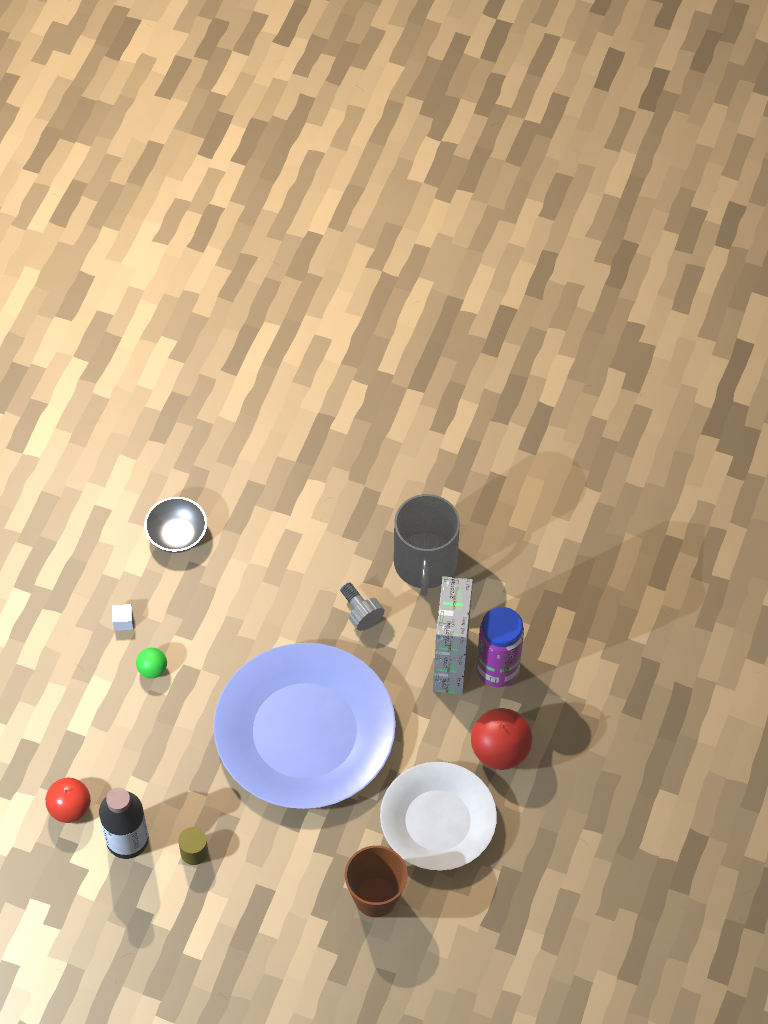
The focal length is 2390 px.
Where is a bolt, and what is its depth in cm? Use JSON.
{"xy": [362, 608], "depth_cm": 331.2}
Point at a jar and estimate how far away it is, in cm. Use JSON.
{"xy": [500, 647], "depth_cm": 320.0}
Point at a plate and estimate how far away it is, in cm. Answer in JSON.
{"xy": [438, 816], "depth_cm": 320.5}
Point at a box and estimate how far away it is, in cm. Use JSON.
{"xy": [452, 634], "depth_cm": 315.0}
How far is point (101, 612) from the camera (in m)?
3.36
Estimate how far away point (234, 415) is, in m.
3.52
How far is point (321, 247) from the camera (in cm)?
367.4
